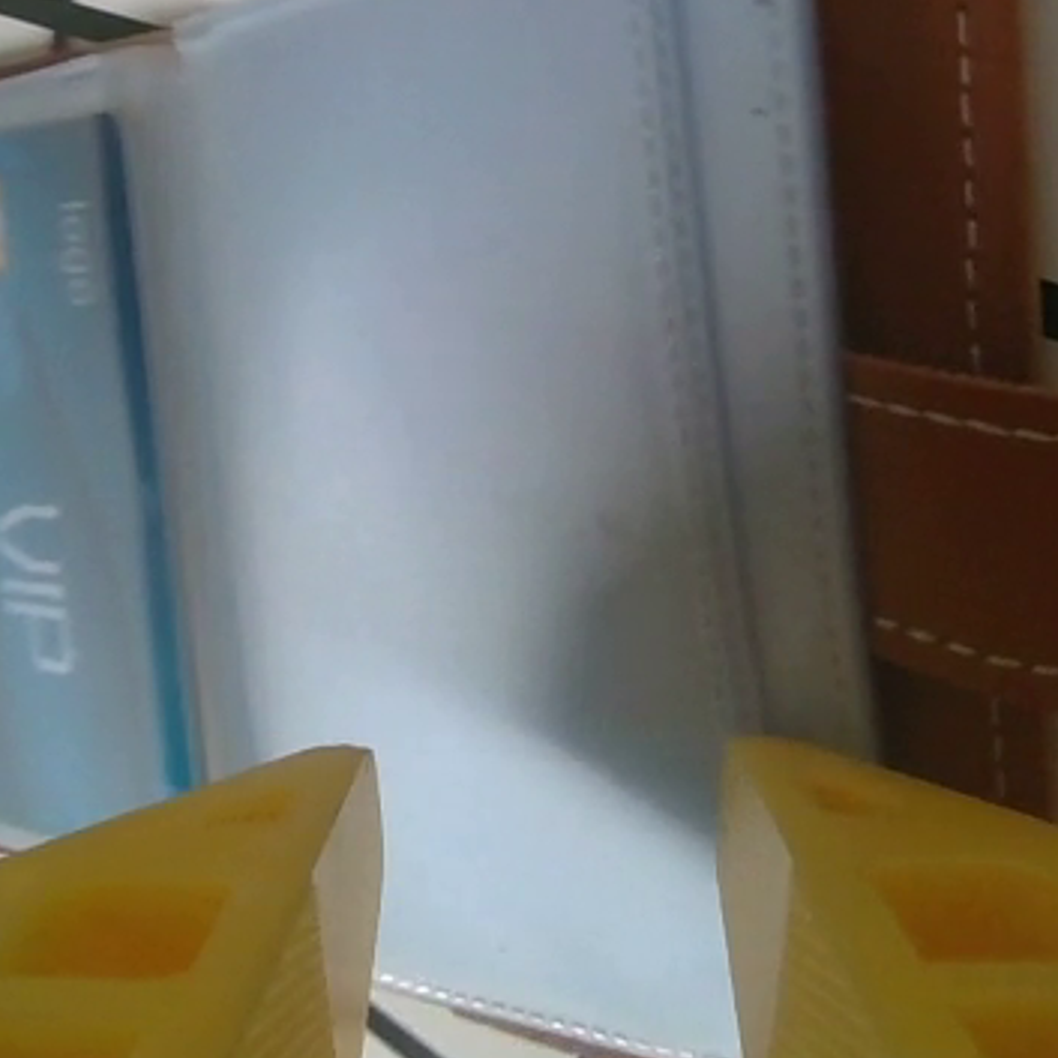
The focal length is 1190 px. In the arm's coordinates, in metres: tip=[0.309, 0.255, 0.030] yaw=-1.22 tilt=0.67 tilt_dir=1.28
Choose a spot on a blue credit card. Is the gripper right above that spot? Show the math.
Blue credit card: pixel (40, 651)
Where the gripper would land: (610, 759)
Error right in the picture ≈ -0.076 m
Error up in the picture ≈ -0.002 m
Picture right, in the arm's axes = (cos(yaw), sin(yaw)) = (cos(-1.22), sin(-1.22)) = (0.344, -0.939)
Picture up, in the arm's axes = (-sin(yaw), cos(yaw)) = (0.939, 0.344)
Move = error right × picture right + error up × picture up = -0.076 × (0.344, -0.939) + (-0.002) × (0.939, 0.344) = (-0.028, 0.071) m
Target = tip + move = (0.309, 0.255) + (-0.028, 0.071) = (0.281, 0.326) m
Length of the move = √((-0.028)² + 0.071²) = 0.076 m
Lined up (within 0.02 m)? 0.076 ≥ 0.02, so no
